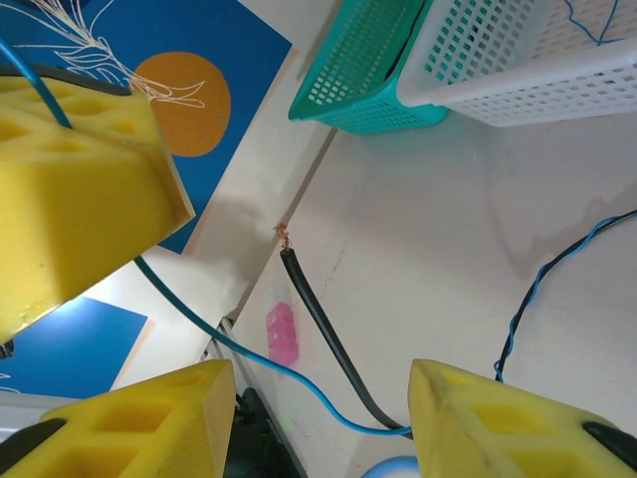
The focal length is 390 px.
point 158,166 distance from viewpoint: 2.6 in.
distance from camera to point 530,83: 9.5 in.
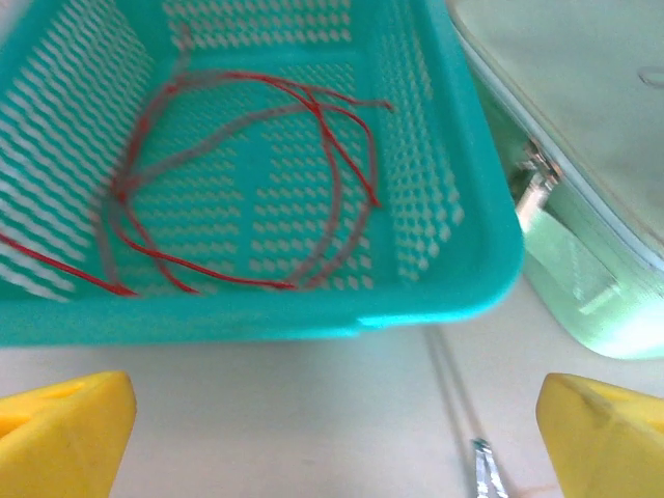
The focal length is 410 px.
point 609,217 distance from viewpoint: 6.9 in.
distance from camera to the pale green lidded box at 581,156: 7.6 in.
